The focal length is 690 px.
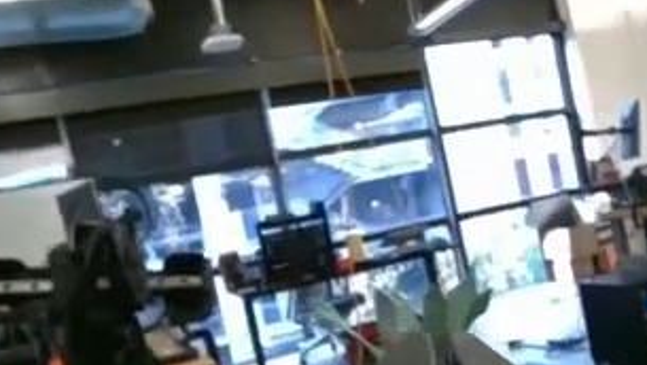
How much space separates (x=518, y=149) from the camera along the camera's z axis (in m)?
5.724

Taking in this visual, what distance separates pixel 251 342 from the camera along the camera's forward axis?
4.712m

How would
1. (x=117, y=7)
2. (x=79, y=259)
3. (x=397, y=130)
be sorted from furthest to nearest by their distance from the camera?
(x=397, y=130), (x=117, y=7), (x=79, y=259)

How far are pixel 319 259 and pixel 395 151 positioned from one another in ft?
4.504

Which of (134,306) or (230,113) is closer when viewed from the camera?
(134,306)

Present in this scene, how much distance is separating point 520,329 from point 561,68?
224.2cm

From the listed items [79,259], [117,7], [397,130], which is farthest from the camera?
[397,130]

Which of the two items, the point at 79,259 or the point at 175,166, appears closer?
the point at 79,259

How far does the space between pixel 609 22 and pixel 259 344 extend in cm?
377.5

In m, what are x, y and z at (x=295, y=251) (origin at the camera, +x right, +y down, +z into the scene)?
(-0.173, 0.463, 4.598)

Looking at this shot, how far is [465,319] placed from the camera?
2.327 ft

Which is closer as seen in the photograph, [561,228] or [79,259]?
[79,259]

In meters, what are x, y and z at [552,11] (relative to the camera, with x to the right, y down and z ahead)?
(1.952, -1.439, 5.901)

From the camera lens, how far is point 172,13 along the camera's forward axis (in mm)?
5437

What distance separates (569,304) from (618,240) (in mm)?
829

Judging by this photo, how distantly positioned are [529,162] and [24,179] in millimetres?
3859

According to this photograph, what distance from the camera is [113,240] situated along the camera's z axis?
56.7 cm

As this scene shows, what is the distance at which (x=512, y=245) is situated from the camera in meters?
5.593

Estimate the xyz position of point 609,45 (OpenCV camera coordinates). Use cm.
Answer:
(233.4, -110.8, 558.7)

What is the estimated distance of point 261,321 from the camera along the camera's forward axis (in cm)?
474.9

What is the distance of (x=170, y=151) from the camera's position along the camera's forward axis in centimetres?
528.6

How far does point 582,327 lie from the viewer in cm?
469.2

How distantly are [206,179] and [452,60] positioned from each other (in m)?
2.208
